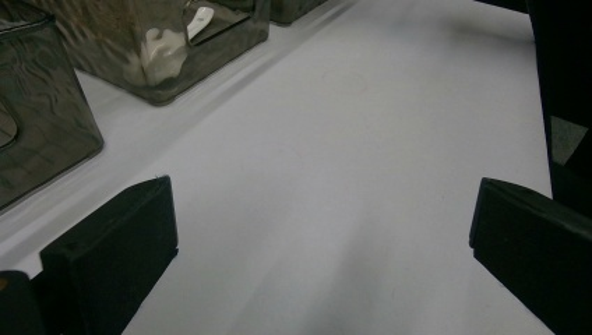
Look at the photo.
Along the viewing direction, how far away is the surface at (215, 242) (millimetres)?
The distance from the camera to the surface at (215, 242) is 154 mm.
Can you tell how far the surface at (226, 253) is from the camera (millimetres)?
In this image, the depth of the surface at (226, 253) is roughly 151 mm.
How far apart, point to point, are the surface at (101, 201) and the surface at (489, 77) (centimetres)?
The direct distance between the surface at (101, 201) and the surface at (489, 77) works out to 35.5 cm.
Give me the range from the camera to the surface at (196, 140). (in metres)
The camera sees the surface at (196, 140) at a depth of 0.200 m.
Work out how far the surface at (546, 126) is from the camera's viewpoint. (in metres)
The distance between the lens and the surface at (546, 126) is 0.261 m.
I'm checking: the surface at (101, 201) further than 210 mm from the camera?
no
